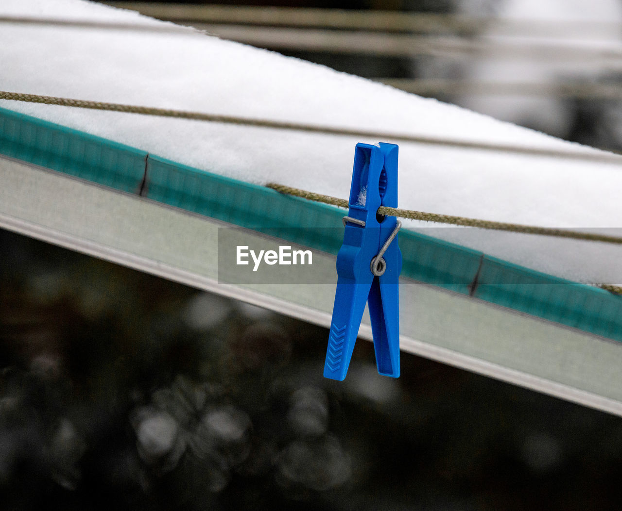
> Quick check: how far is the blue clothespin seen at (369, 264) from the spot at (146, 148)? Report lengths in inches. Leave out the unit.
4.6
> Which one's nearer, the clothespin metal spring seen at (378, 259) or the spot at (146, 148)?
clothespin metal spring seen at (378, 259)
> So which is further, the spot at (410, 319) or the blue clothespin seen at (369, 264)?
spot at (410, 319)
> Depth estimate for the spot at (282, 147), please. Report lengths in inches. Leave out the unit.
13.1
